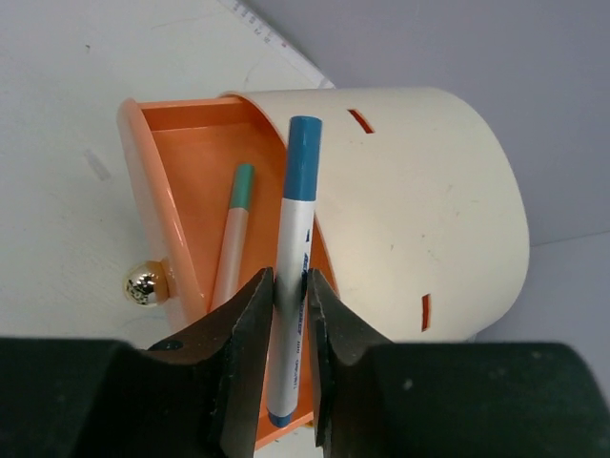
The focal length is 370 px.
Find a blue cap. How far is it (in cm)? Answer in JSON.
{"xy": [299, 180], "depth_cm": 13.6}
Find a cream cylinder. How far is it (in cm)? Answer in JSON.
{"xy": [420, 212], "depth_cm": 20.6}
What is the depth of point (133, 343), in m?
0.354
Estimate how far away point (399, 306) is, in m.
0.195
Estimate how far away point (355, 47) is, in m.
0.487
